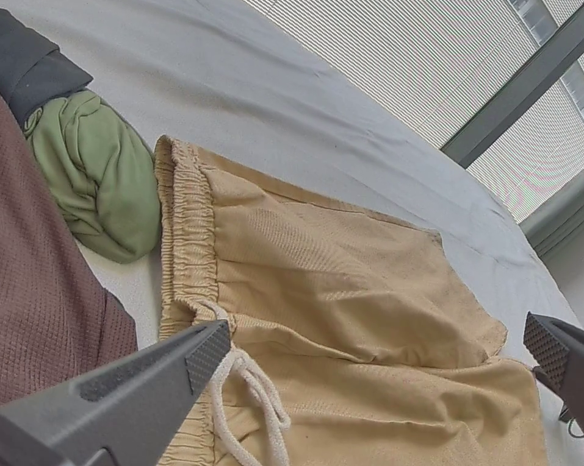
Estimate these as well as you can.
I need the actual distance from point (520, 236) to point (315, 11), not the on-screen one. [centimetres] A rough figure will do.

about 126cm

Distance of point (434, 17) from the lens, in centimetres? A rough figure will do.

about 93cm

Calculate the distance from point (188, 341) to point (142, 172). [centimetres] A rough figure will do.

about 17cm

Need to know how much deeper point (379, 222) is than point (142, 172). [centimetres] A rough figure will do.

about 23cm

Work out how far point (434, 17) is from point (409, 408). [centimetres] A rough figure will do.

about 127cm

